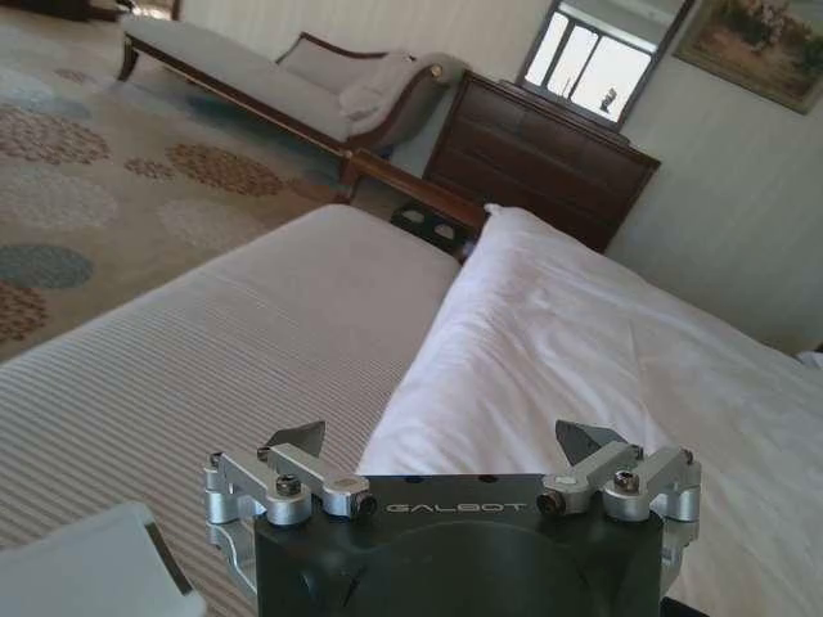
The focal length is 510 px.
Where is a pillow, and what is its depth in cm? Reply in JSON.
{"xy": [361, 99], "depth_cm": 287.1}
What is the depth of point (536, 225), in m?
1.450
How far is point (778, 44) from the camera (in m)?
2.684
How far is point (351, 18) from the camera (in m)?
3.201
